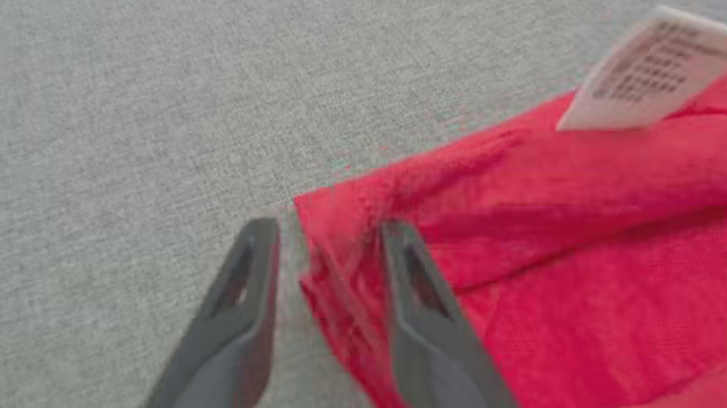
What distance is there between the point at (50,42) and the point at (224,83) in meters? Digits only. 0.076
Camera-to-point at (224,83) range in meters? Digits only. 0.189
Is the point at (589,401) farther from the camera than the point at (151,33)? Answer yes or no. No
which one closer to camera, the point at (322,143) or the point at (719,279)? point at (719,279)
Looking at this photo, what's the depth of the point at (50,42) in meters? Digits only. 0.209
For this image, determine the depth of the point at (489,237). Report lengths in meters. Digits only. 0.136
